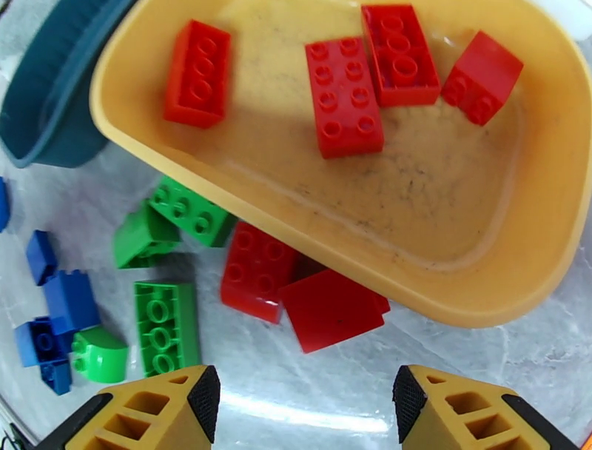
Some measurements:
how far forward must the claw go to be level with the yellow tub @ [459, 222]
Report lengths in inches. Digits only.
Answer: 3.0
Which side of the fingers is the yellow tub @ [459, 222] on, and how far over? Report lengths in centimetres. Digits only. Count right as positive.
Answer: 7.9
